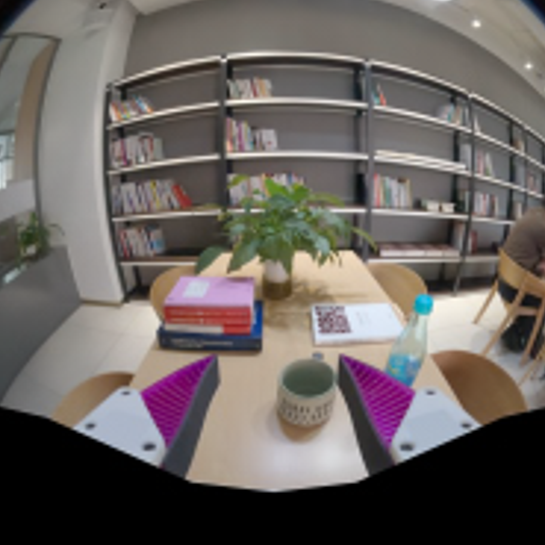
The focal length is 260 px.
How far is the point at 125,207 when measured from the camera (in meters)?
1.968

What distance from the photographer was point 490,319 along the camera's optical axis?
168.2 cm

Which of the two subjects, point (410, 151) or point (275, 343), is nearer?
point (275, 343)

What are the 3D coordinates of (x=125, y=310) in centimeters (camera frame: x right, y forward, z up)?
(-135.3, 207.8, -36.8)

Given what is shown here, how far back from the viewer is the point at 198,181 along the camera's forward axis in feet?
6.724

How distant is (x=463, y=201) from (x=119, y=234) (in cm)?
330.8

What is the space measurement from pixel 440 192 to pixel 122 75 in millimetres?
3311

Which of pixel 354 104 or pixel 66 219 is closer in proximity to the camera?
pixel 354 104

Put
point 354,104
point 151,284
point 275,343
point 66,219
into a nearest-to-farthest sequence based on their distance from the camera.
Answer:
point 275,343 < point 354,104 < point 66,219 < point 151,284

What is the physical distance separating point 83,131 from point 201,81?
1.114 metres

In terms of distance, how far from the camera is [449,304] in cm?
201.7

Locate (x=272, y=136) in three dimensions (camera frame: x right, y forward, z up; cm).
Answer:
(-0.2, 178.6, 103.6)

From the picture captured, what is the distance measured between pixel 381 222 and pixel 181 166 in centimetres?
186.2

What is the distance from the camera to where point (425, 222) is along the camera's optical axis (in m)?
2.182

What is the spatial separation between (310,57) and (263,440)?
7.088ft

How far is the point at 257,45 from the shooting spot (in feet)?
5.031

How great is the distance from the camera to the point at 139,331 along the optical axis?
1.808 metres

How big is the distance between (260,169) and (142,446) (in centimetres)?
212.8

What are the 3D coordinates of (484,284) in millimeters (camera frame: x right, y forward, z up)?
(2563, 2306, -189)

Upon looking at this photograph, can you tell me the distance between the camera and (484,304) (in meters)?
1.578

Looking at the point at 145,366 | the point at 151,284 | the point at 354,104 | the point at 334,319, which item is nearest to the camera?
the point at 145,366

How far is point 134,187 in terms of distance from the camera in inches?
74.49

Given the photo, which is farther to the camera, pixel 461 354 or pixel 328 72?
pixel 328 72
